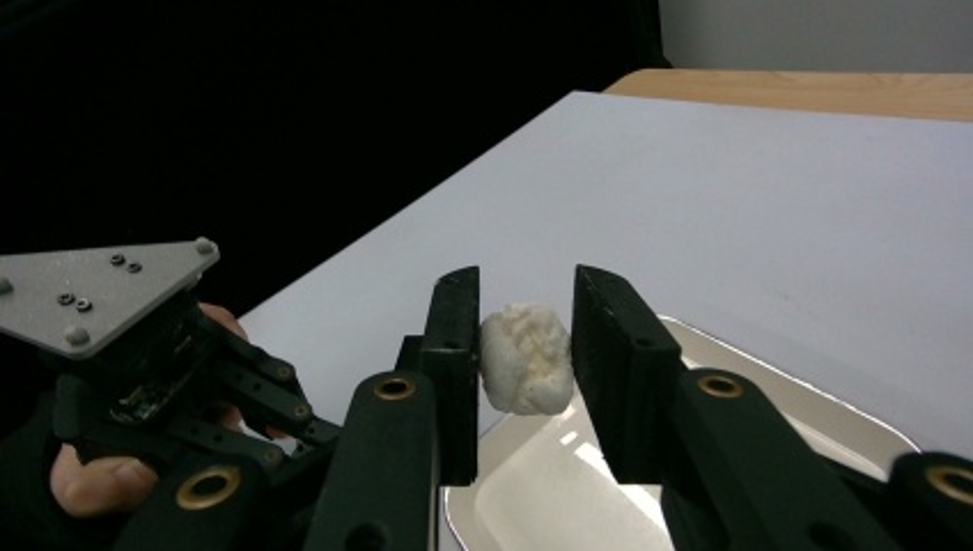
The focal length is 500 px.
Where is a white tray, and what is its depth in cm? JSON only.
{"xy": [545, 501], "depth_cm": 23.1}
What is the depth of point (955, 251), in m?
0.244
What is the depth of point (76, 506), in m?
0.191
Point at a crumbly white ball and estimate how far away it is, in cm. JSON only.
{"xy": [524, 340], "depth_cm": 8.8}
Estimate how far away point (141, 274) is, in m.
0.161
